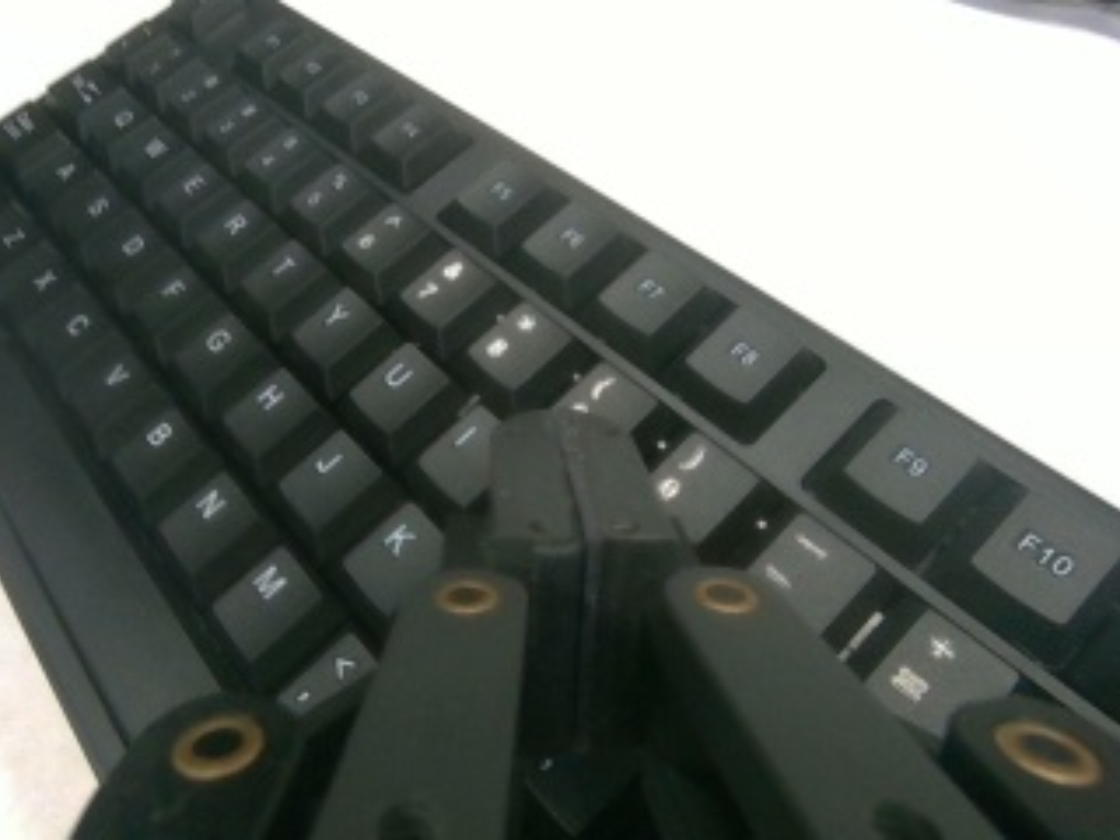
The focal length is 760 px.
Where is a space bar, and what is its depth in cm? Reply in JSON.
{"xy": [148, 673], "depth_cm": 11.5}
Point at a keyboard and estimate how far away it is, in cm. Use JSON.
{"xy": [232, 288], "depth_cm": 15.3}
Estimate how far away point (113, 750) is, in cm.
11.3
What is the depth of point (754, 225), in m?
0.160
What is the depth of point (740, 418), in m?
0.115
